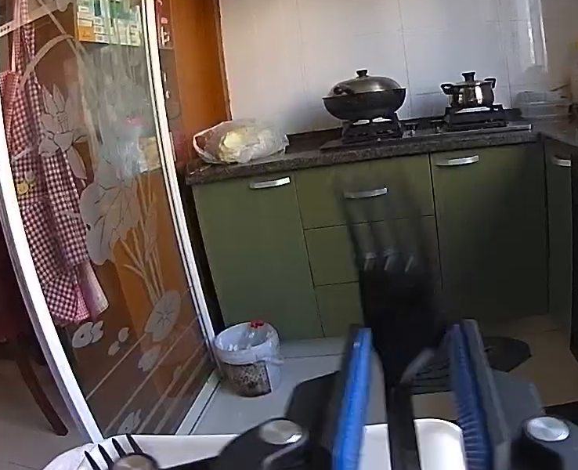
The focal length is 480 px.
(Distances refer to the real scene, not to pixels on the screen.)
Operator: The spot at pixel (330, 356) to the spot at pixel (403, 232), how far? Roughly is fine. Write numbers in words.
Robot: one hundred eighty-seven centimetres
Operator: Is the separation between the fork seen at (395, 271) and the camera under 6.2 centimetres? It may not be in the frame, in which case answer "n/a".
Robot: no
Operator: From the camera, how far is the spot at pixel (298, 323)? Roughly is fine. Write numbers in words.
Robot: one hundred ninety-one centimetres
